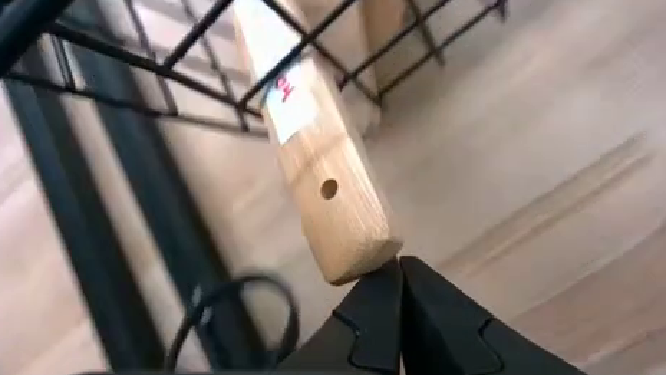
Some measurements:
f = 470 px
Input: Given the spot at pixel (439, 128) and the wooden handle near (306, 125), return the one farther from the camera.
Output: The spot at pixel (439, 128)
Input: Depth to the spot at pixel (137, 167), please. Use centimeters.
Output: 25.0 cm
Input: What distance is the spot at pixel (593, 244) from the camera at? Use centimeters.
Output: 16.2 cm
